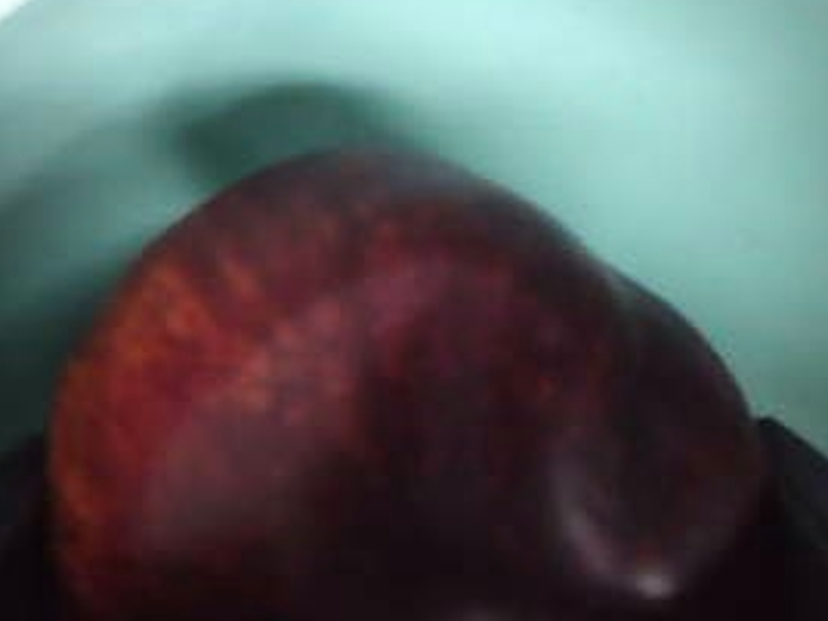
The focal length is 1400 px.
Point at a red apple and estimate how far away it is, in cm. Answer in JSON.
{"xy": [412, 554], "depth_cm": 9.1}
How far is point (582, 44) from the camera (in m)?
0.142
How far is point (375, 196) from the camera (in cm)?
10.7
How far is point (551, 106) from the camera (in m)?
0.150
